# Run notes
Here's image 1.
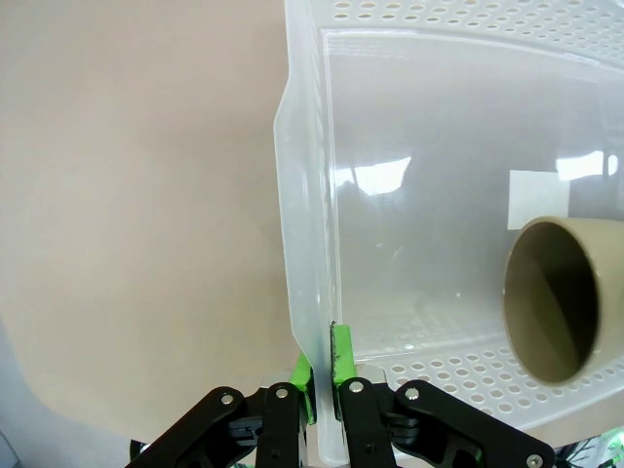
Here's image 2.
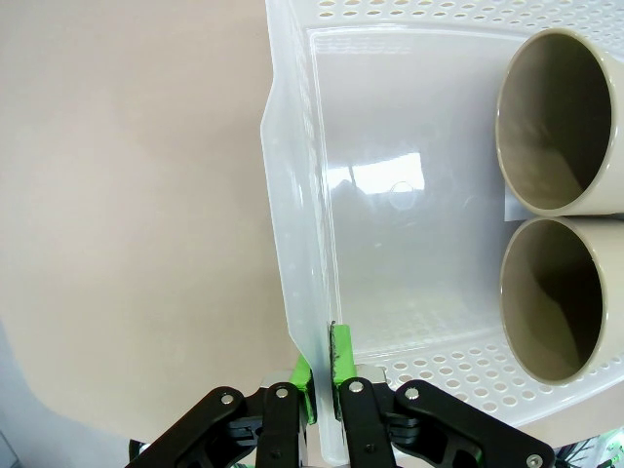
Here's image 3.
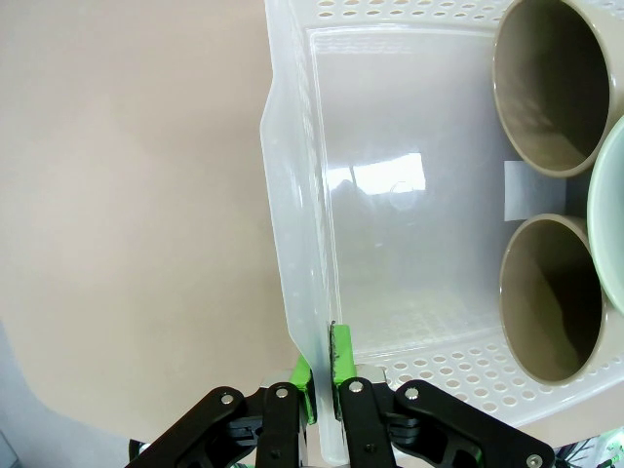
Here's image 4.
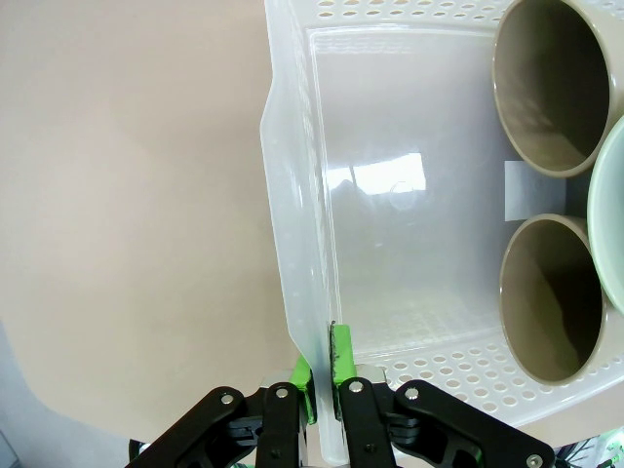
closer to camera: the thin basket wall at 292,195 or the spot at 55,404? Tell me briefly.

The thin basket wall at 292,195, I think.

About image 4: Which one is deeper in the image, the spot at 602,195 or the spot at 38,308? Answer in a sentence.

The spot at 38,308 is the more distant one.

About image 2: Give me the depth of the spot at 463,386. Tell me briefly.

Depth: 179 millimeters.

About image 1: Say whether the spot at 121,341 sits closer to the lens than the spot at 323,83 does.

No.

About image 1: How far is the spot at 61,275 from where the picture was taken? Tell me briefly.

272 millimeters, roughly.

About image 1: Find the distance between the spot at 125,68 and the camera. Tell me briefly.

About 215 millimeters from the camera.

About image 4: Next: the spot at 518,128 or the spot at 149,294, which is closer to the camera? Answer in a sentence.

The spot at 518,128 is closest.

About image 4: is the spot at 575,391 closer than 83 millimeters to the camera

No.

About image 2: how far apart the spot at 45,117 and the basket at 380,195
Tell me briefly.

Roughly 287 millimeters in a straight line.

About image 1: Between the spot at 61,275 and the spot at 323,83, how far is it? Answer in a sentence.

My estimate is 283 millimeters.

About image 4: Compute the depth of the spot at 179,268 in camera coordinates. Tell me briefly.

251 millimeters, roughly.

